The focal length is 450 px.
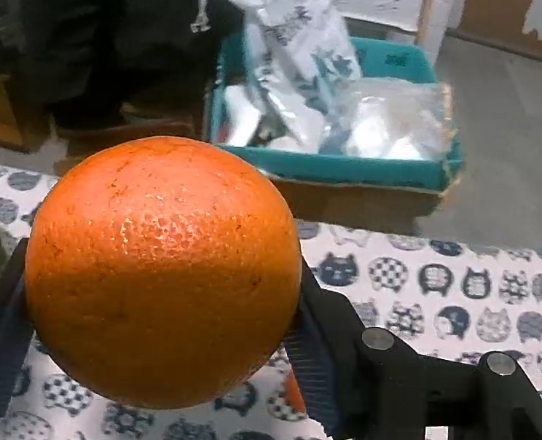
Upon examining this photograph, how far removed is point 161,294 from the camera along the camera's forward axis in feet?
0.251

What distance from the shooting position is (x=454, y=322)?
42.1cm

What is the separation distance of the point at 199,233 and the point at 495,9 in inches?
70.06

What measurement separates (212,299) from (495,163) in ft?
4.069

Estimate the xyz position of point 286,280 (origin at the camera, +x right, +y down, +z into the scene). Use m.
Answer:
(0.003, 0.012, 0.089)

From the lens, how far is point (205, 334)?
0.080 meters

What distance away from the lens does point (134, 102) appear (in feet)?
2.964

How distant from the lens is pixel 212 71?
0.674 metres

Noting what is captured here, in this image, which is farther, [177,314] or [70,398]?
[70,398]

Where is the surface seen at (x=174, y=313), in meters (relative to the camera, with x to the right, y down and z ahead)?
(-0.016, 0.017, 0.078)

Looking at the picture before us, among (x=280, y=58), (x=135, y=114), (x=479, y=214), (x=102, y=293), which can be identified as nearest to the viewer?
(x=102, y=293)

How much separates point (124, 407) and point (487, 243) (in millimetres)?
892

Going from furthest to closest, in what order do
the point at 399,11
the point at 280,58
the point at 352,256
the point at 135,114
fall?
the point at 135,114
the point at 399,11
the point at 280,58
the point at 352,256

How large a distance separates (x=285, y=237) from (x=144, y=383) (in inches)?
1.56

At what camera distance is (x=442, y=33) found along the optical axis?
1080 mm

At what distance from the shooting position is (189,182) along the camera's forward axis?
83mm

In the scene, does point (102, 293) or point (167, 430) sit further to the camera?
point (167, 430)

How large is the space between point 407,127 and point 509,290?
0.868 feet

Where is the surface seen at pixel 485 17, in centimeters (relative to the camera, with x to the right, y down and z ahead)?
(86.6, -69.7, 145.9)

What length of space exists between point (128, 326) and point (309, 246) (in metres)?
0.369

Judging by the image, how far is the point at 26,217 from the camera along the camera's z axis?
1.383ft

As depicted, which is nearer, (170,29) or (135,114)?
(170,29)

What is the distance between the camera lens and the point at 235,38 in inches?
26.05
